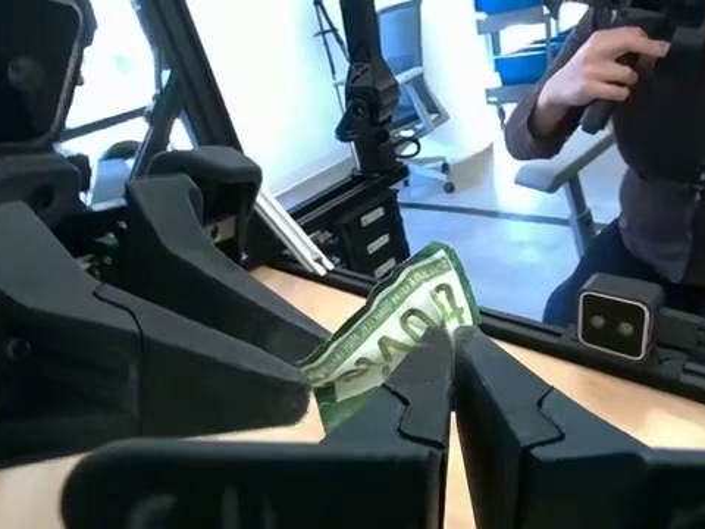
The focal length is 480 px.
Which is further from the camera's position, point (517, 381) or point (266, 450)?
point (517, 381)

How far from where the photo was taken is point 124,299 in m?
0.119

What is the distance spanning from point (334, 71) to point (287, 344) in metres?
3.464

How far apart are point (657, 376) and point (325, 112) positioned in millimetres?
3284

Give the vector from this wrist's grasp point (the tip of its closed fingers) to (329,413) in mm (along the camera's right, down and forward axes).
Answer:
(-25, 18, 13)

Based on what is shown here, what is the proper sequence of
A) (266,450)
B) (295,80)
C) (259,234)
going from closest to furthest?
(266,450)
(259,234)
(295,80)

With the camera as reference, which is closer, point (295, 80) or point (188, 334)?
point (188, 334)

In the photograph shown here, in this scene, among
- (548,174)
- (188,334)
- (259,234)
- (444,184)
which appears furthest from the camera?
(444,184)

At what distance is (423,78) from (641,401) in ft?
9.227

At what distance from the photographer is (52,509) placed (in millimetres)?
351

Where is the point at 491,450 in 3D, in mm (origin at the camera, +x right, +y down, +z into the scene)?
(21, 28, 70)

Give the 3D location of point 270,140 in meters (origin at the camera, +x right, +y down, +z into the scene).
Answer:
(-0.522, -0.807, 3.151)

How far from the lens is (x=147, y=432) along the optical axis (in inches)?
4.68

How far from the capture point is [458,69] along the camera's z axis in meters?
2.854

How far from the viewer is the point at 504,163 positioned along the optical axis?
9.500 feet

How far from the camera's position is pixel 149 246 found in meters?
0.151

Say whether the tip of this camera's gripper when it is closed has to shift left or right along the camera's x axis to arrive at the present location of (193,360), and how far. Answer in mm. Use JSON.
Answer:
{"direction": "left", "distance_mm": 56}

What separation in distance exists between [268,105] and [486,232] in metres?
1.705

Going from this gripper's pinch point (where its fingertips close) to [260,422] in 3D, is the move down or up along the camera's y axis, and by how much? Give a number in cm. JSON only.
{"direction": "down", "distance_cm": 1.9}

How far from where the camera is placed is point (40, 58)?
13.4 cm

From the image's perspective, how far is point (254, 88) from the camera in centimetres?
302.0

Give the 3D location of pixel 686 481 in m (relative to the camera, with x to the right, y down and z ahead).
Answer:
(0.025, 0.016, 0.033)

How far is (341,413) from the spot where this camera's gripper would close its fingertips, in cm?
3.1

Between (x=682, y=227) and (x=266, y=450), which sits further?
(x=682, y=227)

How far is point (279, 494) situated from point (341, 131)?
70.2 cm

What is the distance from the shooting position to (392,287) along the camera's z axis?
0.122 m

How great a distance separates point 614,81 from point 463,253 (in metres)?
1.659
